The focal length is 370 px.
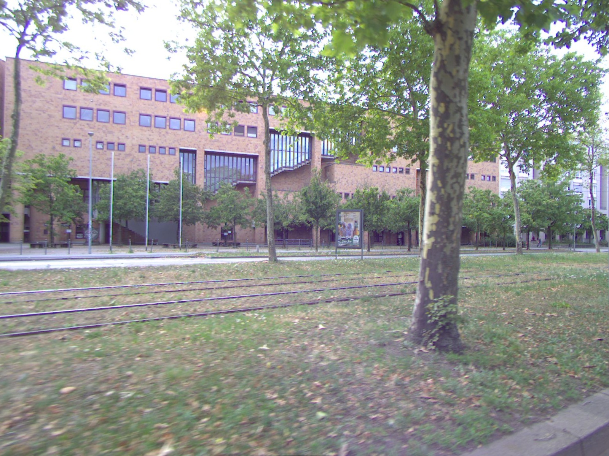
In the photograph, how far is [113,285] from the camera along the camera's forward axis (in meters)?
9.64

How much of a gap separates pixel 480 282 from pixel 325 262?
6883 millimetres

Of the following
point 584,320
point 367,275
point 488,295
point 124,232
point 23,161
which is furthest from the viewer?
point 124,232

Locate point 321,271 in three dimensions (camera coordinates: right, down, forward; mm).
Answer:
(617, 1515, 13665)

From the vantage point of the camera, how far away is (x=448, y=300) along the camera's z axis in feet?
13.3

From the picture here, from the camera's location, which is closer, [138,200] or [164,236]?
[138,200]

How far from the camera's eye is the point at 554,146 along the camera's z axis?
2656 centimetres

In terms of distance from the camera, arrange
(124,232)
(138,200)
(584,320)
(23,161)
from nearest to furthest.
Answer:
1. (584,320)
2. (23,161)
3. (138,200)
4. (124,232)

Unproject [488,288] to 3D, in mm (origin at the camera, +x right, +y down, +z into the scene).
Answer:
(4507, 1426, 9284)

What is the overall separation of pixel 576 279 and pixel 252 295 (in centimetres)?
950

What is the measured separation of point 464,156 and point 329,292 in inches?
221

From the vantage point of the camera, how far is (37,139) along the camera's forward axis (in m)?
43.0

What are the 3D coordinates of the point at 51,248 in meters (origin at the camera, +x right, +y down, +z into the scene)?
(-19.47, 1.50, 28.33)

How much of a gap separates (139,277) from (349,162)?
161ft

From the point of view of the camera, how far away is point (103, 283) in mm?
10089

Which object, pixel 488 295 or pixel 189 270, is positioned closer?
pixel 488 295

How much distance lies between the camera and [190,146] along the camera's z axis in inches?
1937

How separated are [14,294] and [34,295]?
73cm

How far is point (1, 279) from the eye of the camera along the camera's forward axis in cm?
954

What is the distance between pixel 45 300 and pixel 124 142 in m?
44.0

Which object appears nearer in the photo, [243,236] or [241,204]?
[241,204]

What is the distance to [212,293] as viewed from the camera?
8.57 meters

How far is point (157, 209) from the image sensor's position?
42.4 metres
